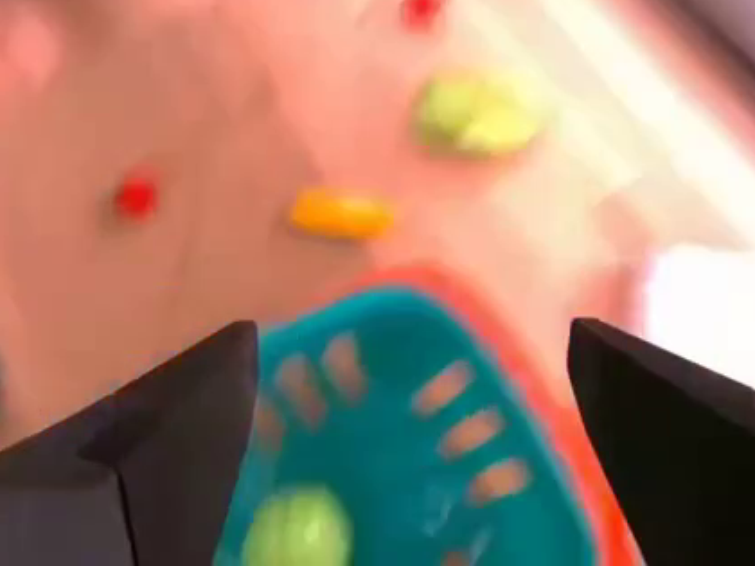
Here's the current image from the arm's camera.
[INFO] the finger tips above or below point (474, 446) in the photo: above
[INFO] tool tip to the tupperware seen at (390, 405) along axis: 0.181 metres
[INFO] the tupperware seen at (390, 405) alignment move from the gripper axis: right: 0.003 metres, then down: 0.146 metres
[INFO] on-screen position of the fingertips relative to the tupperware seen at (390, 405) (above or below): above
